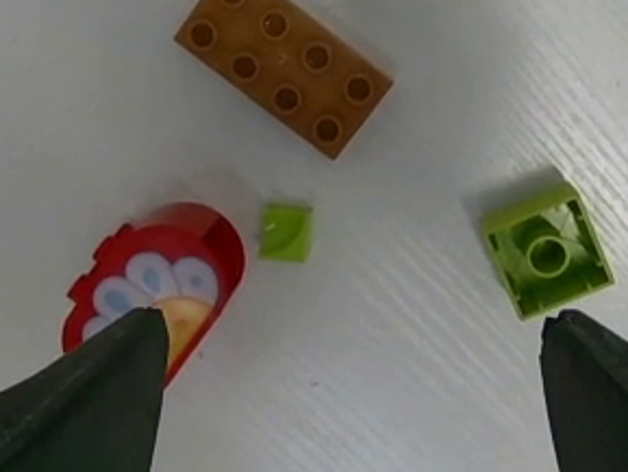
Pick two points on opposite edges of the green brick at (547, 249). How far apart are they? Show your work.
Actual span ≈ 3.2 cm
Edge pixels: (499, 271), (592, 230)
Span in the image = √((592 - 499)² + (271 - 230)²) = 102 px
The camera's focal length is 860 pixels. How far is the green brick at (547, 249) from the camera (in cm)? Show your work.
Distance = focal length × actual span / span in the image = 860 × 3.2 / 102 = 27.0 cm
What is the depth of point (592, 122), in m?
0.27
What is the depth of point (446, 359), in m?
0.29
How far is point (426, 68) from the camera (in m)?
0.27
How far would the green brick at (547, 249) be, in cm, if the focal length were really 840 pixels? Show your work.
Distance = focal length × actual span / span in the image = 840 × 3.2 / 102 = 26.4 cm
